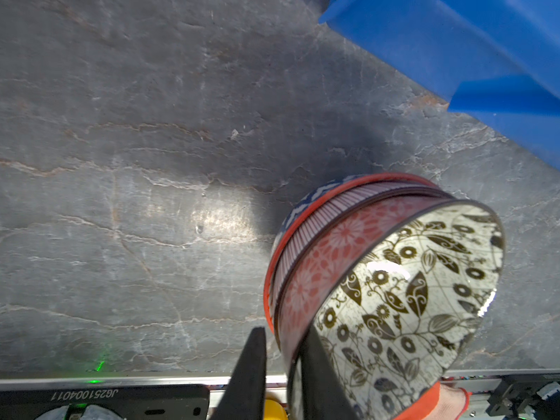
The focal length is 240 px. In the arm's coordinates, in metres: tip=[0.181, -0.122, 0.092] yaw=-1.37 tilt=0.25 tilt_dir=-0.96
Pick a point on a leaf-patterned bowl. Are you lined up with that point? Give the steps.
Leaf-patterned bowl: pixel (399, 315)
Spot straight below the gripper: (277, 343)
Error right in the image ~ 0.086 m
Error up in the image ~ -0.031 m (measured in the arm's xy plane; from this camera angle, the point appears above the landing spot)
Image right, in the arm's axes = (cos(yaw), sin(yaw)) = (cos(-1.37), sin(-1.37)) = (0.199, -0.980)
Image up, in the arm's axes = (-sin(yaw), cos(yaw)) = (0.980, 0.199)
Move = error right * image right + error up * image up = 0.086 * (0.199, -0.980) + (-0.031) * (0.980, 0.199) = (-0.013, -0.090) m
Goal = tip + move = (0.181, -0.122) + (-0.013, -0.090) = (0.168, -0.212) m
Length of the move = sqrt((-0.013)**2 + (-0.090)**2) = 0.091 m
Lined up (within 0.02 m)? 0.091 >= 0.02, so no
